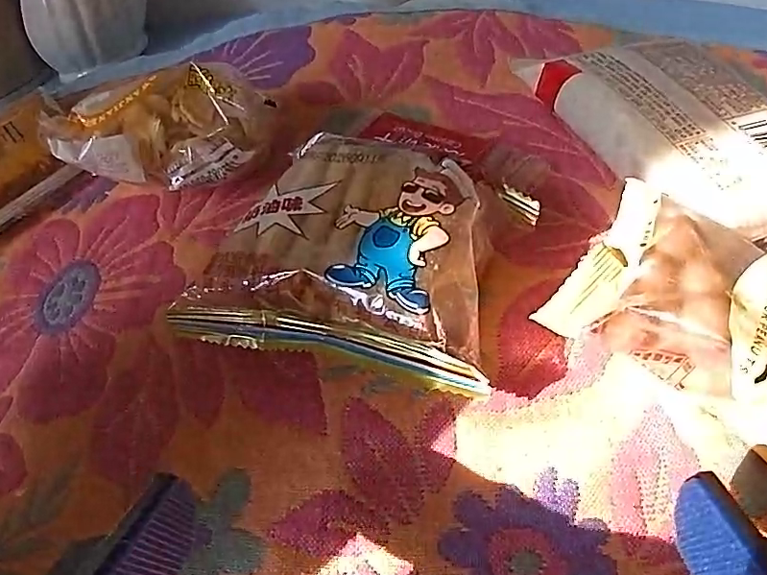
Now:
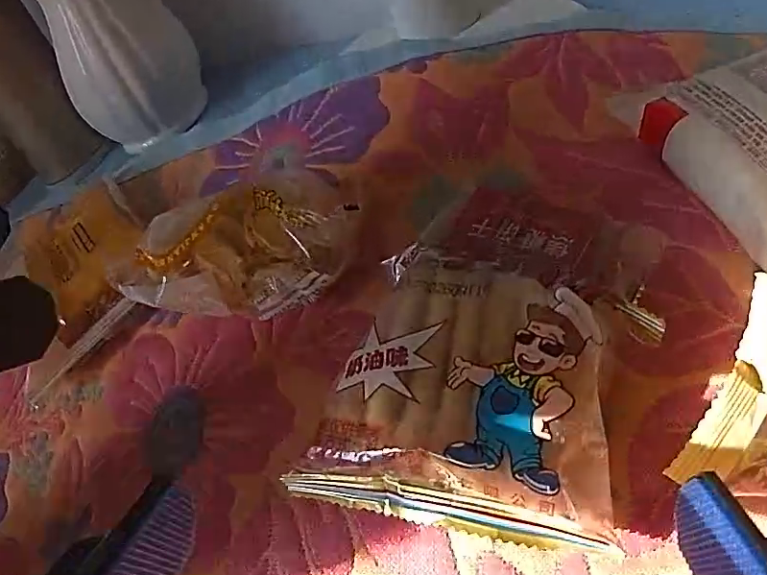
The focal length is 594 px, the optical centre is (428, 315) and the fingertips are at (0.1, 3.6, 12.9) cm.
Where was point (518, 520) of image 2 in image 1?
[388, 351]
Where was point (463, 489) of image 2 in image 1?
[338, 314]
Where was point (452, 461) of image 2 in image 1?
[331, 282]
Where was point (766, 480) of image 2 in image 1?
[630, 324]
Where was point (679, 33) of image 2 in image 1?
[585, 24]
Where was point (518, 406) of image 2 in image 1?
[398, 240]
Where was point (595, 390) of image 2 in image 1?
[470, 238]
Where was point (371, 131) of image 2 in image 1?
[297, 65]
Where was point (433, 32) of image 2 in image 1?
out of view
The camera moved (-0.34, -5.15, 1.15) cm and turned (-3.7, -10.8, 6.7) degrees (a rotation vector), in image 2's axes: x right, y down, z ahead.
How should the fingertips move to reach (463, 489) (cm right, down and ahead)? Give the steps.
Match in image 1: (338, 314)
Lens distortion: small
Without the rotation = (338, 314) rotated by (3.7, 10.8, -6.7) degrees = (449, 280)
Shift in y = 280 - 489 = -209 px
Pixels from centre = 280 - 315 = -35 px
Depth = (focal length · move down - pixels from centre · move ahead) / shift = (594 · (-5.15) - (-35) · 1.15) / (-209) = (-3059.1 - (-40.25)) / (-209) = -3018.85 / (-209) = 14.4 cm
Right of the camera = (x - centre x) · depth / focal length = (463 - 428) · 14.4 / 594 = 0.8 cm
Down from the camera = (y - centre y) · depth / focal length = (489 - 315) · 14.4 / 594 = 4.2 cm
Offset = (right, down, depth) - fingertips = (0.8, 4.2, 14.4) - (0.1, 3.6, 12.9) = (0.7, 0.6, 1.5) cm
Between the fingers? maybe
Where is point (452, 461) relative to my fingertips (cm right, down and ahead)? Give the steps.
Match in image 1: (331, 282)
Lens distortion: small
Without the rotation = (331, 282) rotated by (3.7, 10.8, -6.7) degrees = (438, 249)
Shift in y = 249 - 461 = -212 px
Pixels from centre = 249 - 315 = -66 px
Depth = (focal length · move down - pixels from centre · move ahead) / shift = (594 · (-5.15) - (-66) · 1.15) / (-212) = (-3059.1 - (-75.9)) / (-212) = -2983.2 / (-212) = 14.1 cm
Right of the camera = (x - centre x) · depth / focal length = (452 - 428) · 14.1 / 594 = 0.6 cm
Down from the camera = (y - centre y) · depth / focal length = (461 - 315) · 14.1 / 594 = 3.5 cm
Offset = (right, down, depth) - fingertips = (0.6, 3.5, 14.1) - (0.1, 3.6, 12.9) = (0.5, -0.1, 1.2) cm
Between the fingers? maybe
